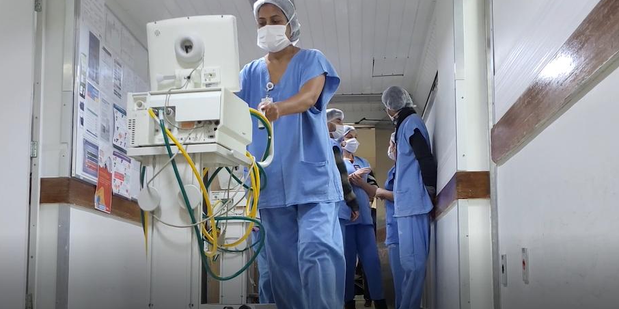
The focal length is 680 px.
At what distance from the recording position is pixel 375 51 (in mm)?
5800

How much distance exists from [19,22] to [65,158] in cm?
66

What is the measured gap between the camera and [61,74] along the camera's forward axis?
3.33 meters

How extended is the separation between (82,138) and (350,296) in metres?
2.02

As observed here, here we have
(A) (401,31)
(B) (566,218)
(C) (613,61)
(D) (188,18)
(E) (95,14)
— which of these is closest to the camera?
(C) (613,61)

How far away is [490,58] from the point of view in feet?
9.78

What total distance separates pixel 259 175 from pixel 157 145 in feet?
1.19

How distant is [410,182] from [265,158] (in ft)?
6.21

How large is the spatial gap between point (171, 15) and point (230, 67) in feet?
9.88

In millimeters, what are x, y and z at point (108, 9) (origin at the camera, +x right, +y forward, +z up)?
(-1239, 4212, 893)

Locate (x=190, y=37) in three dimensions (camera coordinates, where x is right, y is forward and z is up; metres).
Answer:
(-0.36, 2.06, 0.35)

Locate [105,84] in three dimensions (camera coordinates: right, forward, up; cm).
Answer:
(-122, 407, 42)

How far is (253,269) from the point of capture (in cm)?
569

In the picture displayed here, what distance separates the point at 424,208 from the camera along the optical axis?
3.92 meters

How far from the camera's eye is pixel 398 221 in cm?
398

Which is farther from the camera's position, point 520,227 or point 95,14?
point 95,14

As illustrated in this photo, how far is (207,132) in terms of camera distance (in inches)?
75.1

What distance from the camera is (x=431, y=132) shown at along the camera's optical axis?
4.97m

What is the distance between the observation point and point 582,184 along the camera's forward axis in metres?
1.61

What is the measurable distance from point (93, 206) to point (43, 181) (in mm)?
523

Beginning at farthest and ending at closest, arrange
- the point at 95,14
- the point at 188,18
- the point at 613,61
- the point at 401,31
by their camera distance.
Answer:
the point at 401,31 → the point at 95,14 → the point at 188,18 → the point at 613,61

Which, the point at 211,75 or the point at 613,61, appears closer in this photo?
the point at 613,61
